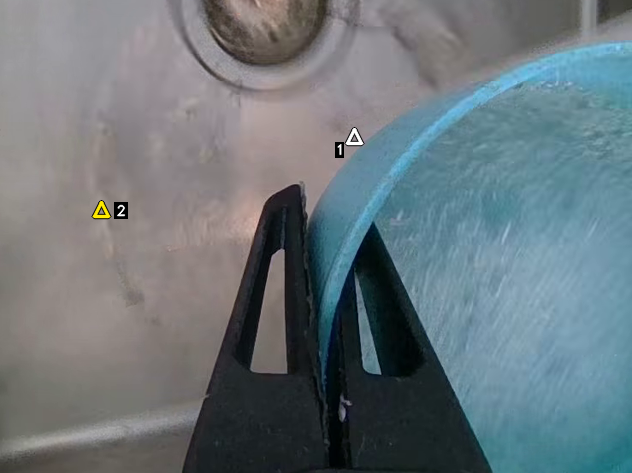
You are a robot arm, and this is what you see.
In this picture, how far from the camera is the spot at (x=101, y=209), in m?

roughly 0.337 m

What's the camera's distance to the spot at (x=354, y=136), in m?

roughly 0.385 m

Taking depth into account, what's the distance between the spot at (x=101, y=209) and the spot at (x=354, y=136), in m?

roughly 0.175 m

